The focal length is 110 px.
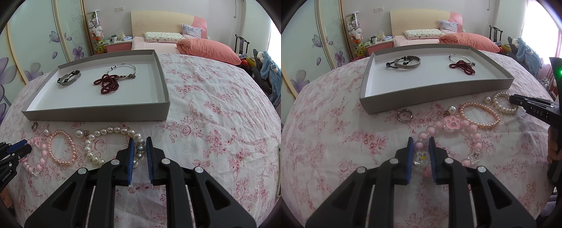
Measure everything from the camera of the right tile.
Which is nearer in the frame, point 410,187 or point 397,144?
point 410,187

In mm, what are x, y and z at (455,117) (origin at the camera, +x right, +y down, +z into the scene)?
(48, 5, 145)

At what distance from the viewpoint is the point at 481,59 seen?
0.27 meters

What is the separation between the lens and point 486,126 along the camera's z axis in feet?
0.45

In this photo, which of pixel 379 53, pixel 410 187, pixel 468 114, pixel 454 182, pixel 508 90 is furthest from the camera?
pixel 379 53

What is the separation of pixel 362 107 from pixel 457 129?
15.5cm

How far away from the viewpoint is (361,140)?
12.9 centimetres

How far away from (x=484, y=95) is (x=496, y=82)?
4.2cm

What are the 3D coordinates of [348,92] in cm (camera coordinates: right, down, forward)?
(-15.9, -4.8, 19.3)

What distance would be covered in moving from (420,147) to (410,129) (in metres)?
0.03

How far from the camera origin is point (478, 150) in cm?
11.8

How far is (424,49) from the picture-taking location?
283 mm

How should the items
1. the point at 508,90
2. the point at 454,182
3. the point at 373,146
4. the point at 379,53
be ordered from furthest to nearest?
the point at 379,53
the point at 508,90
the point at 373,146
the point at 454,182

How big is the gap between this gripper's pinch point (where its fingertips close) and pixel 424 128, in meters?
0.02

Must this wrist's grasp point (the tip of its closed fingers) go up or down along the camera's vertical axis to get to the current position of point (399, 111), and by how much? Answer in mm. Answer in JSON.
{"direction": "up", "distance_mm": 39}

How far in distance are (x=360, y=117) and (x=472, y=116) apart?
6.91 inches

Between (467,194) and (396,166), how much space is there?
0.05 meters

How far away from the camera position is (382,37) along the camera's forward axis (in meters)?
1.47

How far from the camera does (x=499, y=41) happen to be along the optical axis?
1551 millimetres

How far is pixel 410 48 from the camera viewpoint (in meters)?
0.27

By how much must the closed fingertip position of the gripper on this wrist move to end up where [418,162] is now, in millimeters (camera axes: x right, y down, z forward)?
(-3, 18, -20)

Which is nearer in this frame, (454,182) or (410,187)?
(454,182)

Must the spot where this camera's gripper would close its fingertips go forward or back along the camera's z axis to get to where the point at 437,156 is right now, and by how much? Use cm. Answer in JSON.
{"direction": "back", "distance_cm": 4.7}

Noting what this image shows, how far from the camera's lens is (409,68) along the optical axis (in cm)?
23.2

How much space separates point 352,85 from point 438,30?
2.10 m

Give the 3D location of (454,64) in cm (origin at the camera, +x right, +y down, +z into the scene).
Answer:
(8.7, -12.9, 24.6)

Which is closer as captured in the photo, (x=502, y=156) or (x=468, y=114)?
(x=502, y=156)
